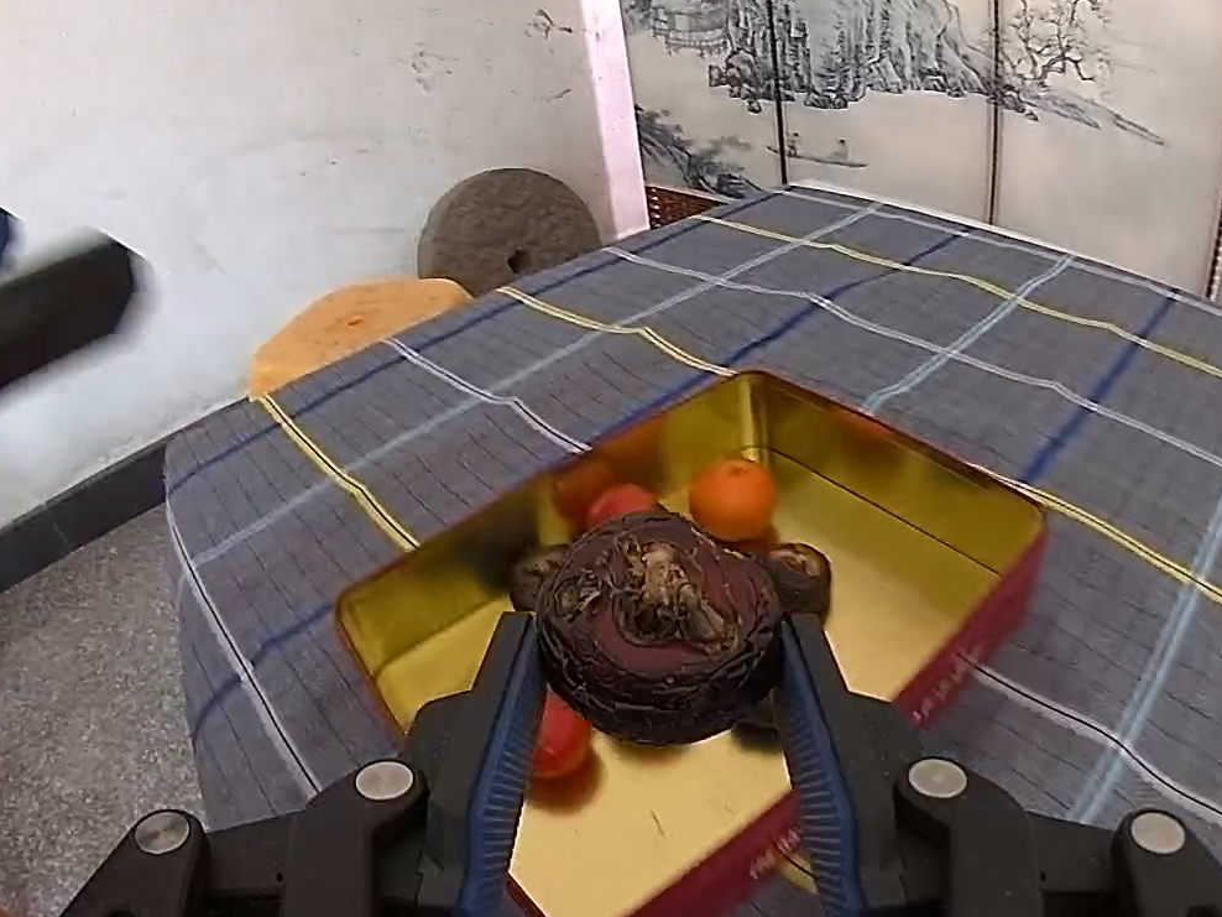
The plaid cloth at (1194, 671) would vanish from the frame earliest under a pan in which direction, left or right?
Left
Going by the picture, should the plaid cloth at (1194, 671) be shifted right or left to make it less off-centre?
Left
